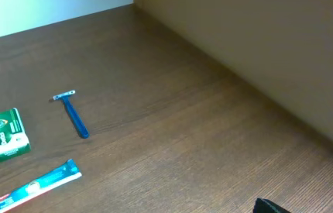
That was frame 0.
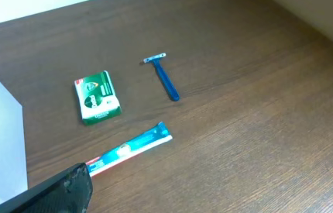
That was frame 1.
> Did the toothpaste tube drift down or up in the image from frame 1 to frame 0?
down
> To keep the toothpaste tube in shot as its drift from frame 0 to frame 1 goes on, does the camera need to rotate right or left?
right
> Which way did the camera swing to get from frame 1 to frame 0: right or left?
right
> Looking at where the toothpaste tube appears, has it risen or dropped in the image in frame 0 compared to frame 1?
dropped
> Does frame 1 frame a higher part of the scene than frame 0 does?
no
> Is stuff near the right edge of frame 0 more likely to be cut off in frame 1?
yes
